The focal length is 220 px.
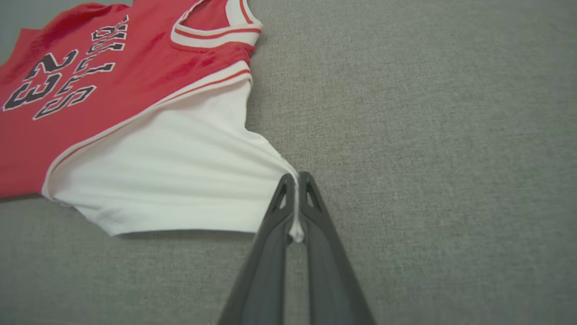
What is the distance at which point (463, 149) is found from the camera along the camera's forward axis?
0.398 ft

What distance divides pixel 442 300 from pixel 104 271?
17.8cm

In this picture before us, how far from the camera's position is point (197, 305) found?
11.1 centimetres

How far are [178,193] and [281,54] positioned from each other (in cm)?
13.0

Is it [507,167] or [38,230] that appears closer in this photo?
[507,167]

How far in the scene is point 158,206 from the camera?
0.434 ft

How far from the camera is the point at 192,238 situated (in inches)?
4.97

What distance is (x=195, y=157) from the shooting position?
0.139 meters

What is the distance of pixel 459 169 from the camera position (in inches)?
4.60

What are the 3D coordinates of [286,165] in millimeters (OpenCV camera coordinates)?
(-1, 2, 128)

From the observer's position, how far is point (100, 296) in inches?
4.76

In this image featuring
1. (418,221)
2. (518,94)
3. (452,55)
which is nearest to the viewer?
(418,221)

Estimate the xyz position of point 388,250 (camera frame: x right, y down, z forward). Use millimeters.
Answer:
(48, 43, 106)

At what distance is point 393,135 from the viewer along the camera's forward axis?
5.16 inches

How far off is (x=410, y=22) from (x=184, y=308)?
0.250 metres

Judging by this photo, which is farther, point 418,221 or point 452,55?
point 452,55

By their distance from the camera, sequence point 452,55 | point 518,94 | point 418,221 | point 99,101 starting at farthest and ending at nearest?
1. point 99,101
2. point 452,55
3. point 518,94
4. point 418,221

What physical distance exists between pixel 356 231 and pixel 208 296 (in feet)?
0.269

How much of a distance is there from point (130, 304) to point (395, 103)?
0.192 m

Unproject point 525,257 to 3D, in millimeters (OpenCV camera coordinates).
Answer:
(107, 43, 95)

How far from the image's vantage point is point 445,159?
12.0 centimetres

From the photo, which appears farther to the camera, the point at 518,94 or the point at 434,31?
the point at 434,31

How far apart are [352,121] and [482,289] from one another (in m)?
0.103
